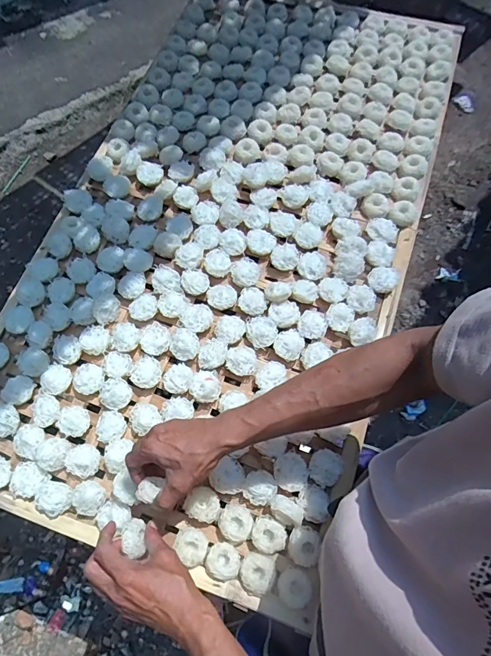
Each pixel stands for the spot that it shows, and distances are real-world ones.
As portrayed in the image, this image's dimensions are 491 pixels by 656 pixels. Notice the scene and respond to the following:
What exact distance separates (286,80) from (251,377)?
59.4 cm

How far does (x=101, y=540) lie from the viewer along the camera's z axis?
43.5 centimetres

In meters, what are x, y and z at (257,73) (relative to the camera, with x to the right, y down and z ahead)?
(0.019, -0.490, 0.826)

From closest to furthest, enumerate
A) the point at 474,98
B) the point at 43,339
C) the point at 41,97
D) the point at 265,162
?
the point at 43,339
the point at 265,162
the point at 41,97
the point at 474,98

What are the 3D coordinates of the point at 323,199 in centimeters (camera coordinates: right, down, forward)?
(12.8, -21.3, 71.6)

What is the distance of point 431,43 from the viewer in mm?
838

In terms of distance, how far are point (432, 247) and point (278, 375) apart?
128.7 centimetres

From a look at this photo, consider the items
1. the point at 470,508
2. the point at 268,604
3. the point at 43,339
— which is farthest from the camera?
the point at 43,339

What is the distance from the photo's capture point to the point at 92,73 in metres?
1.793

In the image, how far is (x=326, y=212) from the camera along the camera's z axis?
2.302ft

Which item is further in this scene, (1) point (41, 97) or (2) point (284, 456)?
(1) point (41, 97)

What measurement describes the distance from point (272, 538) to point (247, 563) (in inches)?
1.83

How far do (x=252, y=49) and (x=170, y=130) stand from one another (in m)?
0.255

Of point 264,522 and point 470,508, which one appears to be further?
point 264,522

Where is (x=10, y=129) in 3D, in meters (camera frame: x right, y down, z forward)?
(-0.963, -0.803, 1.630)

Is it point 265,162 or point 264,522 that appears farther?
point 265,162

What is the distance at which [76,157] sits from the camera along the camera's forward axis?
1.729m

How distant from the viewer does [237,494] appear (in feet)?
1.759

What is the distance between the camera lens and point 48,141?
1.688 meters

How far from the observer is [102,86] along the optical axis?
178.4cm

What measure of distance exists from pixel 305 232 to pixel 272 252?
0.067m

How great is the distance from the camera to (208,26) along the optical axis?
86.9 centimetres

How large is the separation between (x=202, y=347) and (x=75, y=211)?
1.104 ft
